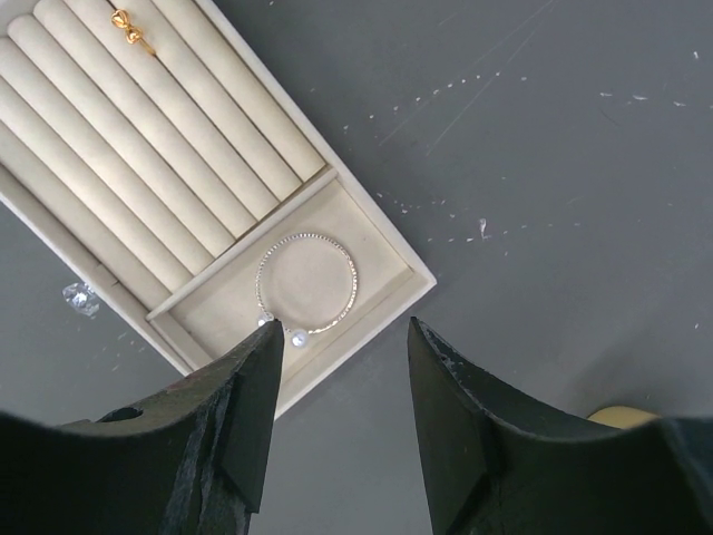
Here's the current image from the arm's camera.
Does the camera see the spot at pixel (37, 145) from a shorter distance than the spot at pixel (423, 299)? yep
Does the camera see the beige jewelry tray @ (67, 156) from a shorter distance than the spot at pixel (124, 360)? yep
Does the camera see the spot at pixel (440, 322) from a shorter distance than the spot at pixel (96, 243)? nope
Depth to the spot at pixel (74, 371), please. 245 millimetres
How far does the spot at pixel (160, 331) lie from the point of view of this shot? 225 millimetres
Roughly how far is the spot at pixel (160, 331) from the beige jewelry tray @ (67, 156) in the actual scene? 97 millimetres
